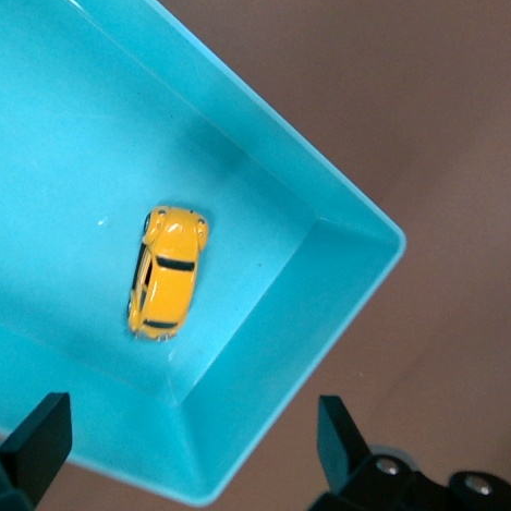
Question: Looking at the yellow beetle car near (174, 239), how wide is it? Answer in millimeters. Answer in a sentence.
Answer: The breadth of the yellow beetle car near (174, 239) is about 47 millimeters.

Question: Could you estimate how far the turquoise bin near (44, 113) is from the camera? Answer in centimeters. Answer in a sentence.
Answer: The turquoise bin near (44, 113) appears at a camera distance of 29.5 centimeters.

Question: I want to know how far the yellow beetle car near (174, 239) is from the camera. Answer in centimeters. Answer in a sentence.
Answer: From the lens, the yellow beetle car near (174, 239) is about 31.8 centimeters away.

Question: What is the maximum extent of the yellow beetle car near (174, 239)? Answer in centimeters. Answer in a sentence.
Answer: Judging from the image, the yellow beetle car near (174, 239) is about 11.0 centimeters long.

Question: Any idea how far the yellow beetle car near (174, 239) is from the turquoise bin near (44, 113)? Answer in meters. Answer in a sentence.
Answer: The segment joining the yellow beetle car near (174, 239) and the turquoise bin near (44, 113) has a length of 0.127 meters.

